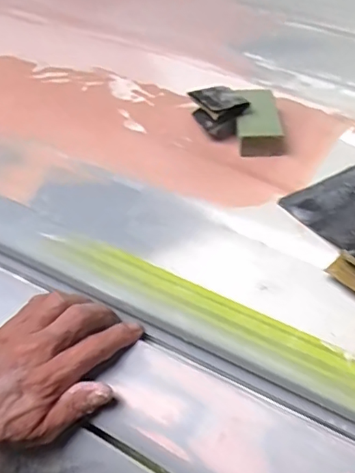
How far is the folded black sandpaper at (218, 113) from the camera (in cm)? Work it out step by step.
Endpoints: (193, 101), (249, 101)
Real size: about 6.6 cm
Size in the image = 249 - 193 = 56 px
Focal length: about 530 px
Distance from the camera = focal length * real size / size in the image = 530 * 6.6 / 56 = 62.5 cm
